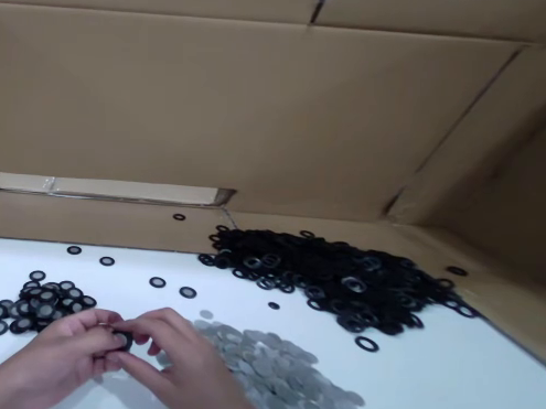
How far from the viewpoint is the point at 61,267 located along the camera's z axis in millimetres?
464

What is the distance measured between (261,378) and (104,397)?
0.564 feet

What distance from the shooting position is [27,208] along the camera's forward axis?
0.557 m

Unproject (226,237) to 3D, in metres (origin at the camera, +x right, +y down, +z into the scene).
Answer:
(-0.075, 0.080, 0.673)

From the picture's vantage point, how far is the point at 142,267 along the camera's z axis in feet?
1.764

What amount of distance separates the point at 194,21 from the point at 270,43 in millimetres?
130

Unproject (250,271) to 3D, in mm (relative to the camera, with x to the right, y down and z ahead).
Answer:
(-35, 140, 620)

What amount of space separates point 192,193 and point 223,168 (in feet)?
0.461

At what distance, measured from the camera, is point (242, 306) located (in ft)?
1.788

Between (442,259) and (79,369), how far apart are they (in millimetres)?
735

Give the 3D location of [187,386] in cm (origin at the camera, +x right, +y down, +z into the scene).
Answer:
(-6.5, 19.7, 30.4)

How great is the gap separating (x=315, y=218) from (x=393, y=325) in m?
0.338

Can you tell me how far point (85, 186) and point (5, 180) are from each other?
18.4 centimetres

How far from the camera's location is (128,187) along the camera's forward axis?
0.770 metres

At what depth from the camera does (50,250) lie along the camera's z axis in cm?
48.6

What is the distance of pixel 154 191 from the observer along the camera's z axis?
79.0cm

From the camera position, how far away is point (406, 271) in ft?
2.438

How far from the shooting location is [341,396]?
1.550 ft
